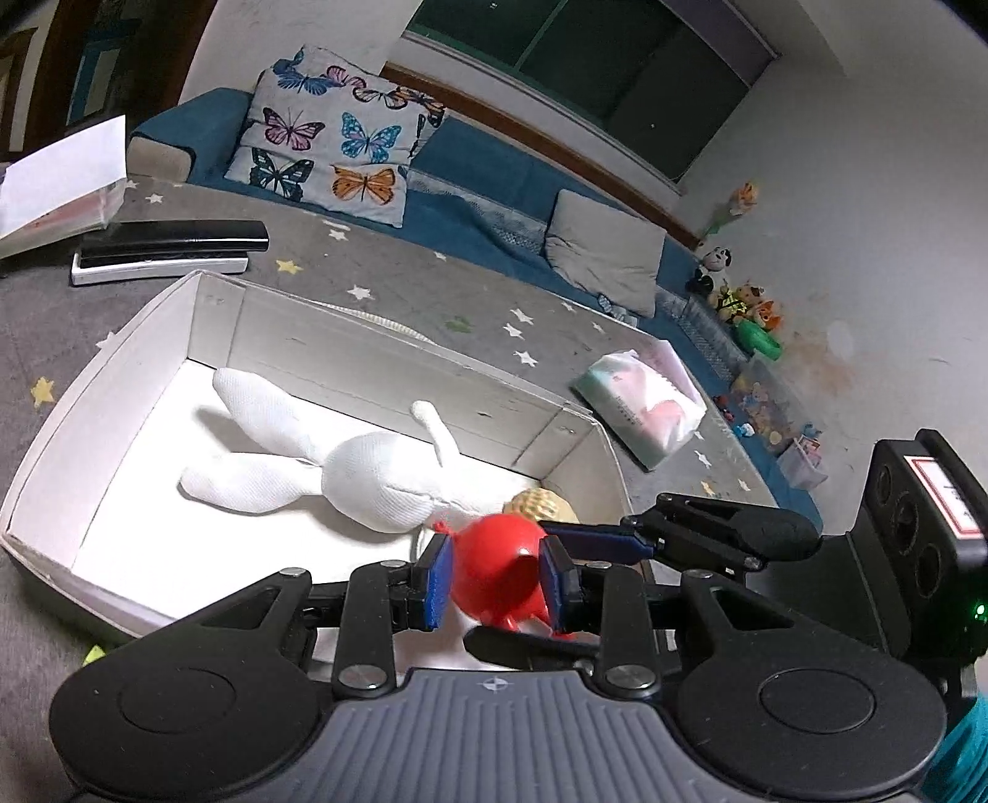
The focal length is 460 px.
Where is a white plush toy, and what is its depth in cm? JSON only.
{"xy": [393, 483], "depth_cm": 21.8}
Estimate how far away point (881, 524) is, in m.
0.137
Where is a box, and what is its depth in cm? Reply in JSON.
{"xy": [121, 550], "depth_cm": 15.8}
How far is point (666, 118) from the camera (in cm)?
232.8
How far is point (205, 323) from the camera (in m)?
0.234
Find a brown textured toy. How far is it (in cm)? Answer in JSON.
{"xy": [536, 503], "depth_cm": 25.8}
